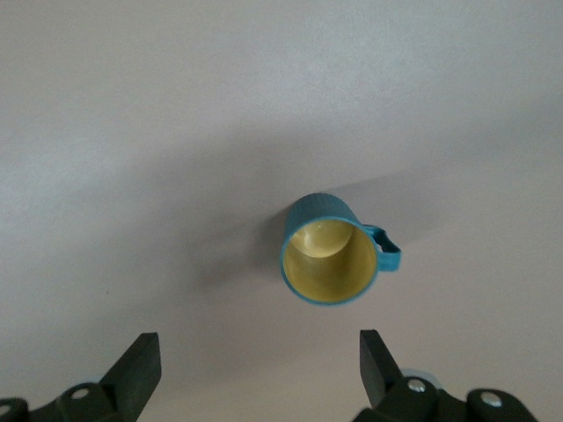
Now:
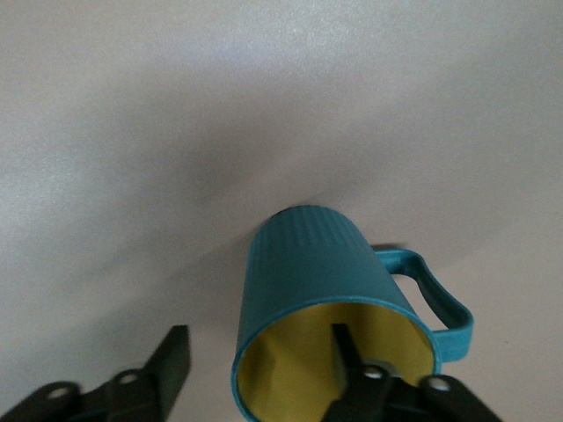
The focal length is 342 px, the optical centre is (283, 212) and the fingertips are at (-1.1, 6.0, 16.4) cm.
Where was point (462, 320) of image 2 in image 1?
[394, 250]
